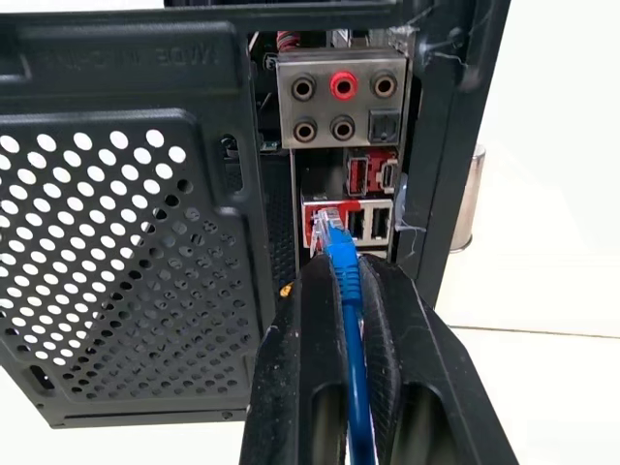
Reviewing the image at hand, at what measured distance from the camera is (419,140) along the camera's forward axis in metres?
0.12

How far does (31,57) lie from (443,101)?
116mm

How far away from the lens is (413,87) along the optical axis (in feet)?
0.39

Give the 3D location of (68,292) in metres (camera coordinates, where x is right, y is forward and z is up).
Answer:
(-0.092, 0.147, -0.023)

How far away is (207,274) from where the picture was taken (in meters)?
0.15

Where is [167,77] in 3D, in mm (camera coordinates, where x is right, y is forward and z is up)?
(-38, 106, 43)

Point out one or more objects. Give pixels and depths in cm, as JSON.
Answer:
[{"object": "port", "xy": [309, 213], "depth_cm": 13.6}]

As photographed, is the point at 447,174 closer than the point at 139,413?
Yes

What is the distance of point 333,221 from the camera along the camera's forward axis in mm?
127

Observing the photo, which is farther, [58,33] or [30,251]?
[30,251]

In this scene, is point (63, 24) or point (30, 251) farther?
point (30, 251)

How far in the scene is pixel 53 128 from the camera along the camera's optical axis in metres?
0.11

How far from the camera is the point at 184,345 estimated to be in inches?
6.67

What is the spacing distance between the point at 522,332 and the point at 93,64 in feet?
0.88

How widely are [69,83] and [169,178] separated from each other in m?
0.04

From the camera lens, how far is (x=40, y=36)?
0.317ft

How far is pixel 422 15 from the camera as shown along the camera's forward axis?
0.342ft

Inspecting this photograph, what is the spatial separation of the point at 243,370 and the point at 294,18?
0.493ft
